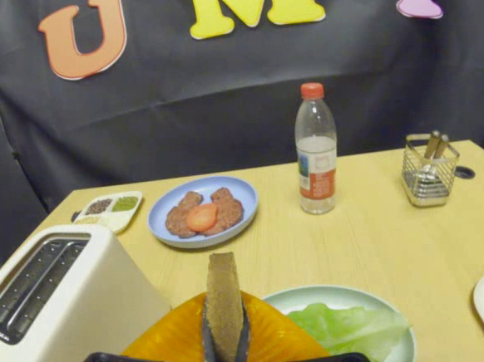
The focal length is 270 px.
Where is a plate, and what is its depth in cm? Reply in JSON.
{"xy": [205, 184], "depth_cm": 57.1}
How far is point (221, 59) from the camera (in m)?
0.650
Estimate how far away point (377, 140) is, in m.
0.704
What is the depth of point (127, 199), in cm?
59.3
